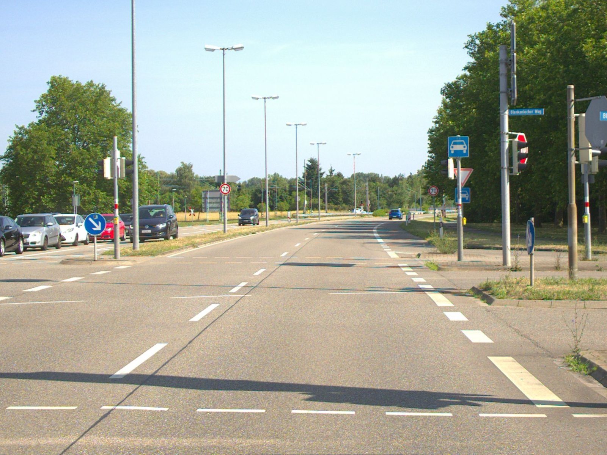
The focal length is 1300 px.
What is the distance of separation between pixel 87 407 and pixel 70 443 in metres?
1.56

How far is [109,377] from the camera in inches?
461

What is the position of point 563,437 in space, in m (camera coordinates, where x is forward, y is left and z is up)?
(8.66, -1.74, -1.39)

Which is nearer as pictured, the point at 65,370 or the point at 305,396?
the point at 305,396

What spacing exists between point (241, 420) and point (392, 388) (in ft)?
6.77

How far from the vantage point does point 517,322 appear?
1757 centimetres

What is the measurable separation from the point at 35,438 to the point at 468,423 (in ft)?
9.99

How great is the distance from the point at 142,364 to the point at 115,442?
4.22 m

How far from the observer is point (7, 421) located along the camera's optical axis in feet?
30.7

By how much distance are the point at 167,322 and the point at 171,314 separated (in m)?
1.18

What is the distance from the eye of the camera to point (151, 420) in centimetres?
936

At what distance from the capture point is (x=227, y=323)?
17.2m

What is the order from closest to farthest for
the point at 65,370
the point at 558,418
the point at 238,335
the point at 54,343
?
the point at 558,418 → the point at 65,370 → the point at 54,343 → the point at 238,335

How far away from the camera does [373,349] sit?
14.2m

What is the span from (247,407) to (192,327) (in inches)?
261

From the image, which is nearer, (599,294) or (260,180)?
(599,294)

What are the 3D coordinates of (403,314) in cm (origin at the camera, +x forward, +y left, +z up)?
(1893, -146, -125)

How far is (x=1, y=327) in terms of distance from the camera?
16582 mm

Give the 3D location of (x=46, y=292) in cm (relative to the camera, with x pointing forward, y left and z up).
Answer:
(2303, 454, -114)

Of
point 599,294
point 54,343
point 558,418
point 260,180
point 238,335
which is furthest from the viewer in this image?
point 260,180

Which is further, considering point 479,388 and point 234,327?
point 234,327

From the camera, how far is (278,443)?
8.42 meters

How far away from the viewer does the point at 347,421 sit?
9305 mm
